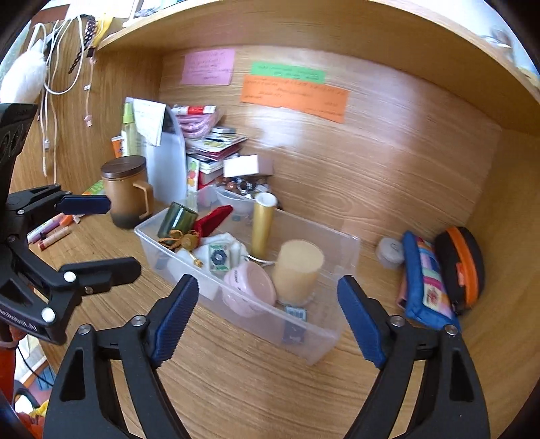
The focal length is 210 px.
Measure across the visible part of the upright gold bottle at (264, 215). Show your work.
True size ≈ 9.3 cm
Edge pixels: (259, 258), (267, 192)
Apparent size = √((267 - 259)² + (258 - 192)²) = 66 px
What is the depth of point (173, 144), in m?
0.333
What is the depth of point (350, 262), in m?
0.246
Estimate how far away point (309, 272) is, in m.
0.221
